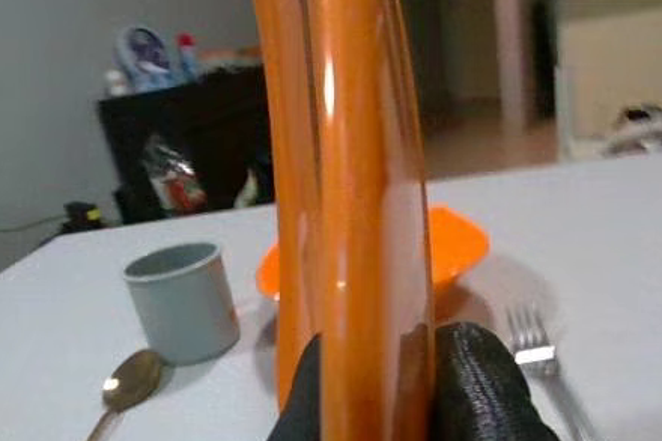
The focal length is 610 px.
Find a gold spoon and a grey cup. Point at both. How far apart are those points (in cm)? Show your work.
Gold spoon: pixel (136, 378), depth ≈ 45.6 cm
Grey cup: pixel (176, 282), depth ≈ 45.4 cm
Difference across the image ≈ 7.8 cm
Depth difference = 45.6 − 45.4 = 0.2 cm
Straight-line distance = √(difference across the image² + depth difference²) = √(7.8² + 0.2²) = 7.8 cm
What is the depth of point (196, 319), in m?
0.468
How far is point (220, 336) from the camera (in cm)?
48.0
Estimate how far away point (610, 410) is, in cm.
33.9
